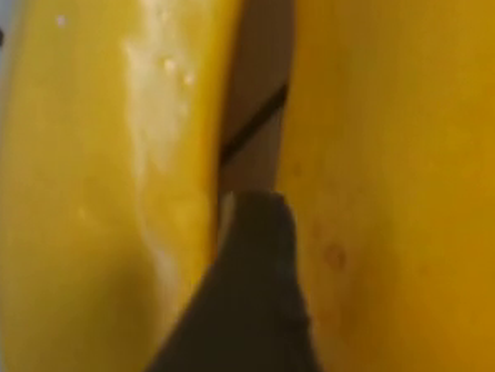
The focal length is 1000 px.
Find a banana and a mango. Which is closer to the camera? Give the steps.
Banana: at (133, 63), depth: about 14.2 cm
Mango: at (490, 146), depth: about 10.6 cm
Comparison: 10.6 < 14.2
Answer: mango
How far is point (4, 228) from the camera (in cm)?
14.7
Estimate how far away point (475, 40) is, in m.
0.109
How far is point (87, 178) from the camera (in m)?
0.142
